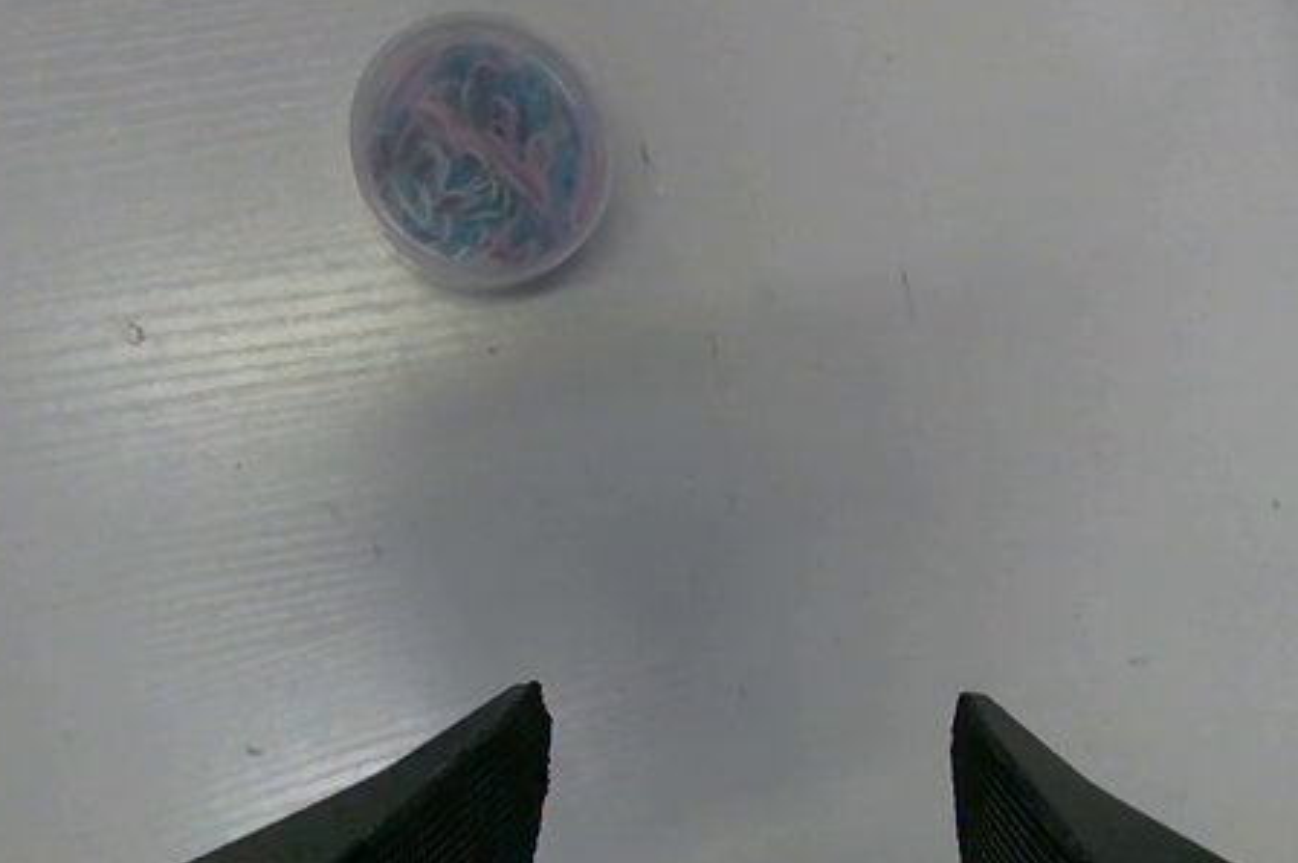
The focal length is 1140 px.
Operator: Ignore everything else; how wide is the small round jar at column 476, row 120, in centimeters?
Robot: 5.7
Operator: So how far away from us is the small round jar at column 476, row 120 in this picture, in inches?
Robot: 10.3
